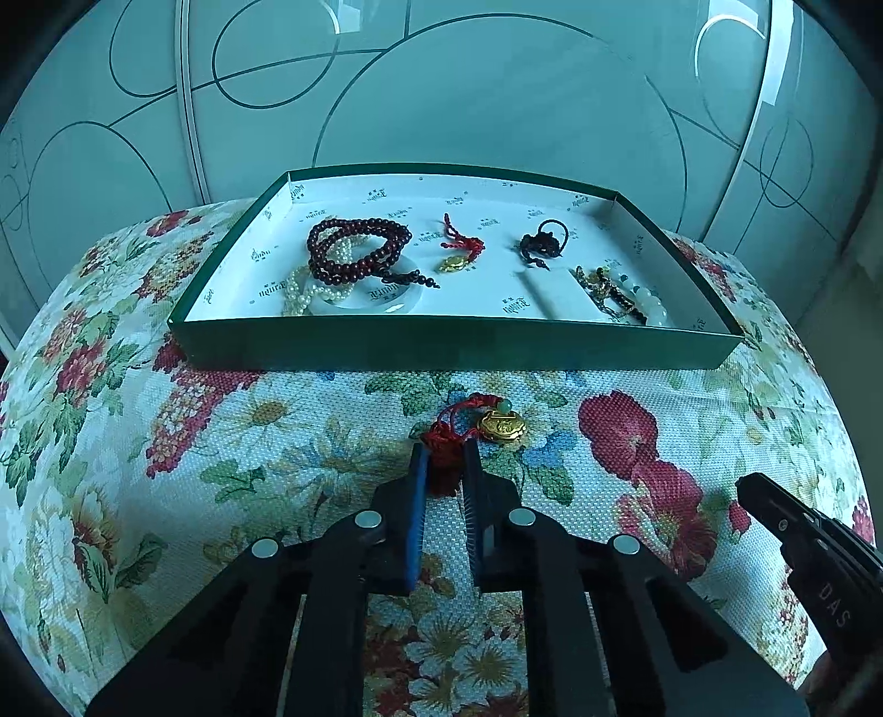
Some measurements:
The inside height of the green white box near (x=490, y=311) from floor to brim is 3 cm.
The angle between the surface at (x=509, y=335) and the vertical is 3°.
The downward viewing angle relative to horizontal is 49°.
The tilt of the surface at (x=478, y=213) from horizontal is 2°.
